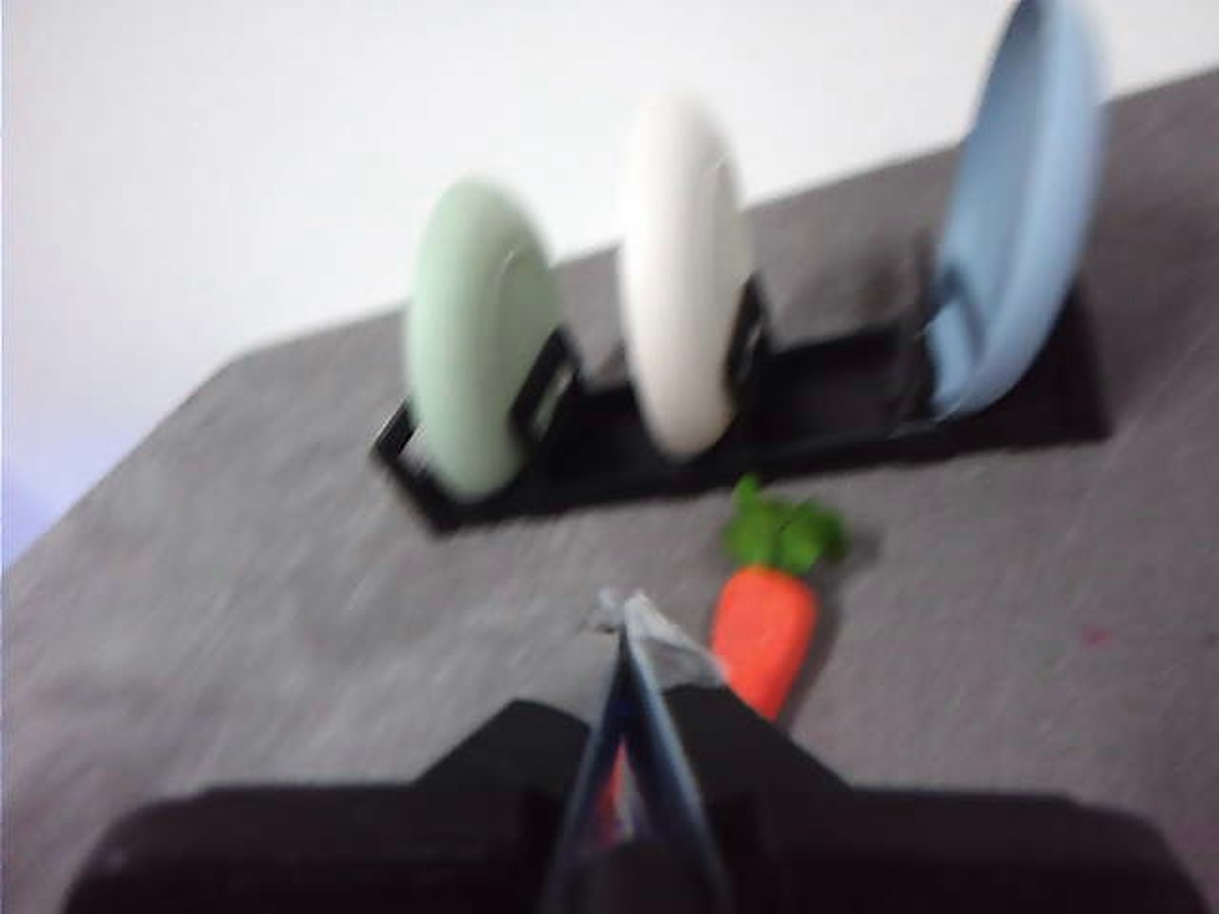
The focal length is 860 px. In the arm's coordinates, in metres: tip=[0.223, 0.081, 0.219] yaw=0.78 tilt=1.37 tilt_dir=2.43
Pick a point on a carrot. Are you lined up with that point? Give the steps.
Carrot: at (764, 623)
Where the gripper would land if lowered vertically: below the picture
Error right in the picture ≈ -0.001 m
Error up in the picture ≈ 0.164 m
Picture right, in the arm's axes = (cos(yaw), sin(yaw)) = (cos(0.78), sin(0.78)) = (0.711, 0.703)
Picture up, in the arm's axes = (-sin(yaw), cos(yaw)) = (-0.703, 0.711)
Move = error right × picture right + error up × picture up = -0.001 × (0.711, 0.703) + 0.164 × (-0.703, 0.711) = (-0.116, 0.116) m
Goal = tip + move = (0.223, 0.081) + (-0.116, 0.116) = (0.107, 0.197) m
Distance to move = √((-0.116)² + 0.116²) = 0.164 m
Lined up (within 0.02 m)? 0.164 ≥ 0.02, so no
